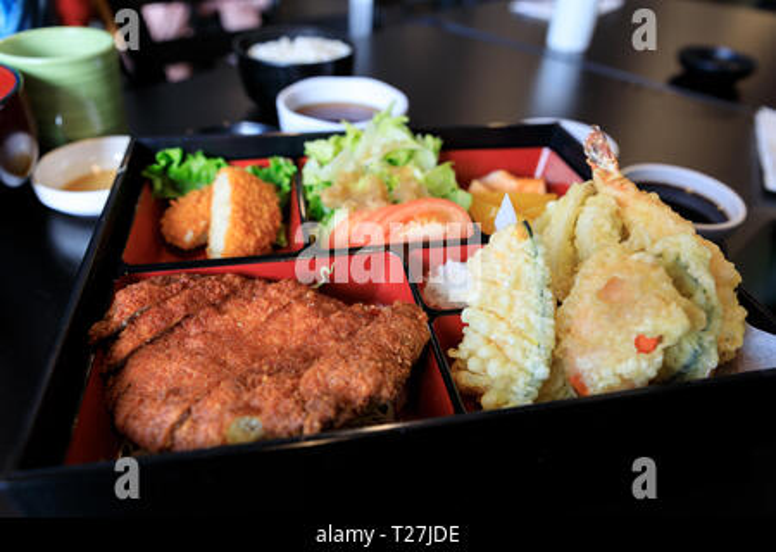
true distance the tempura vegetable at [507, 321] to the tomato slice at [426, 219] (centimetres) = 12.3
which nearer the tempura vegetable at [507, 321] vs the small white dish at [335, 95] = tempura vegetable
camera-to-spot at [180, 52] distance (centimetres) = 78.9
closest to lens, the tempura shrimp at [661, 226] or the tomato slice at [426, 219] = tempura shrimp
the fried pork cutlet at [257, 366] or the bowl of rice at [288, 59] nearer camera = fried pork cutlet
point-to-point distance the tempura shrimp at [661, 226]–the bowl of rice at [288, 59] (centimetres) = 35.9
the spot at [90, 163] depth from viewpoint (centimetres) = 52.0
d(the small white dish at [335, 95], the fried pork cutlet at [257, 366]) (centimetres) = 29.4
